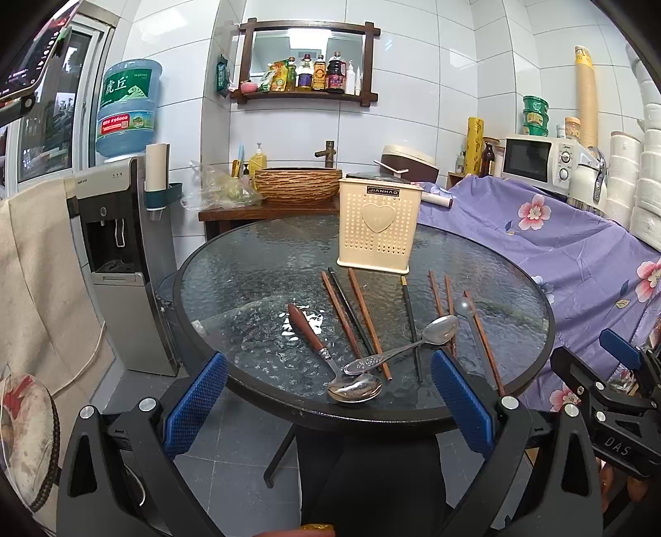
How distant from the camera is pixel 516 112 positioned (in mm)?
855

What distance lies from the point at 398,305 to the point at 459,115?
1516 mm

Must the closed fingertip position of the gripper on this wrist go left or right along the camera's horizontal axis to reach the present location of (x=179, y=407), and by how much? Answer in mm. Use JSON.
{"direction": "left", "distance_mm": 49}

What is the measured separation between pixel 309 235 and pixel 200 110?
73.7 cm

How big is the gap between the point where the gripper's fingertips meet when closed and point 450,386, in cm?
6.6

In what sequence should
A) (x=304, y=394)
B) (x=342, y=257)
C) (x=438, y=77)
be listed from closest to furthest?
(x=304, y=394)
(x=342, y=257)
(x=438, y=77)

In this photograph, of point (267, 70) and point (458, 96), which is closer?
point (267, 70)

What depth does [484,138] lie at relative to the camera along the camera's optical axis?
1.068 meters

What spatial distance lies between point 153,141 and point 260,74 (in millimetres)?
713

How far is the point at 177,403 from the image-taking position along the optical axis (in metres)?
0.066

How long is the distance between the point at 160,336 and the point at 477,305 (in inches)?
42.44

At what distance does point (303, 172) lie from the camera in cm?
89.9

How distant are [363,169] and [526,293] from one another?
1.138 metres

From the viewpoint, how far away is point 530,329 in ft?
0.975

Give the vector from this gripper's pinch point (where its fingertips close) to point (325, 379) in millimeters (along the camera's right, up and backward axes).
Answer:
(-4, -62, -97)

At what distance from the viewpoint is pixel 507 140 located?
89.7 centimetres

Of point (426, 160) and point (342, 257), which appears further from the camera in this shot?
point (426, 160)

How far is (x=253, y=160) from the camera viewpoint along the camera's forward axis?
116.5 centimetres

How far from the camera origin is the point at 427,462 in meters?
0.214

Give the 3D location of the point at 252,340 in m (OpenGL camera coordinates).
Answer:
(-0.088, -0.071, -0.273)

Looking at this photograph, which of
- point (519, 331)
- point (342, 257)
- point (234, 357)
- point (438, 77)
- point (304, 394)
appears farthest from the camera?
point (438, 77)

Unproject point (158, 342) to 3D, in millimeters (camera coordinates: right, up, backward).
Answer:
(-721, -271, -859)

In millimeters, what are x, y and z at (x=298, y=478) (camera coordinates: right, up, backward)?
(-104, -653, -628)

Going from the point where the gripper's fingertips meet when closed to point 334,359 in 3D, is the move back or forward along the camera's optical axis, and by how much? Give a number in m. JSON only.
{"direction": "forward", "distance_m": 0.123}

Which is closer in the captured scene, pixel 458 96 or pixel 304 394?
pixel 304 394

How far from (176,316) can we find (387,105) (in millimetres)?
1436

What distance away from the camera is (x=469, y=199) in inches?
42.69
